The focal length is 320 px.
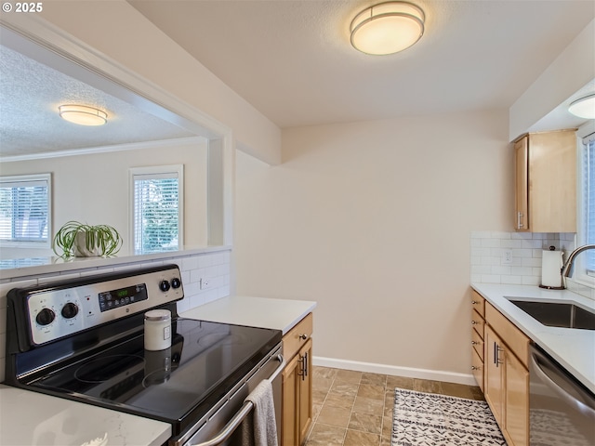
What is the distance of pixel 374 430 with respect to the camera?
85.3 inches

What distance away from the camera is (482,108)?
2.70m

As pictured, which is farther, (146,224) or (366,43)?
(146,224)

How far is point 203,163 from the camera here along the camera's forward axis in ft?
12.1

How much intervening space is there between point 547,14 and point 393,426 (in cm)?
256

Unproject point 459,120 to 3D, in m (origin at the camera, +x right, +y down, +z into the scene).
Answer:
(1.43, -0.91, 2.80)

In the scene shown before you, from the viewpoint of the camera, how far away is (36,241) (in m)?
4.55

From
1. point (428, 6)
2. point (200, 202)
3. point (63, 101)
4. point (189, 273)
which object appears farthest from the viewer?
point (200, 202)

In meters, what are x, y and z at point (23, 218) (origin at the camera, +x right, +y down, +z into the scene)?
(-4.00, -0.06, 4.63)

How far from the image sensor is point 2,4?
0.99 meters

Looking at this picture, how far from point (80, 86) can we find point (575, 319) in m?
3.79

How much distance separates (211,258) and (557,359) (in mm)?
1843

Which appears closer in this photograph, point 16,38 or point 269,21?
point 16,38

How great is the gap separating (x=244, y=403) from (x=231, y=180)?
1.61 meters

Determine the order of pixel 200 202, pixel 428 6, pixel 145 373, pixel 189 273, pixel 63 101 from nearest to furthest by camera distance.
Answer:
pixel 145 373 < pixel 428 6 < pixel 189 273 < pixel 63 101 < pixel 200 202

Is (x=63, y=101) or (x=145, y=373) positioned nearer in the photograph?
(x=145, y=373)

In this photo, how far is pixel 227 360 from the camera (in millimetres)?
1125

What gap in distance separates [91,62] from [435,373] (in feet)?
10.7

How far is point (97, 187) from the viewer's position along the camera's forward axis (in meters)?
4.15

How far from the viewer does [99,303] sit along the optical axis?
1216 millimetres

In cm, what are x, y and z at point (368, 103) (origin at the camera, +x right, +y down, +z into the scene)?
(59, -99, 263)

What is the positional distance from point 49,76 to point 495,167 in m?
3.52

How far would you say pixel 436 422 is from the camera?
2.23 m
